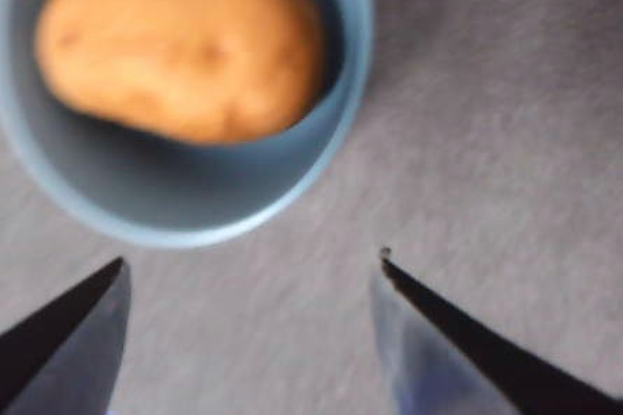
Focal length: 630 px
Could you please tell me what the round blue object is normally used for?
It is a container, normally used for holding things.

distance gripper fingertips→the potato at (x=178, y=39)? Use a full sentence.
The potato at (x=178, y=39) sits 7.4 centimetres from the gripper's fingertips.

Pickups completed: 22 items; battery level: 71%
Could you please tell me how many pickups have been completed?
22 items have been picked up.

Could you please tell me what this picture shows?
A blue, round container holding a potato-like, orange-brown object sits on a grey surface, with the two dark-tipped fingers of a gripper in the foreground.

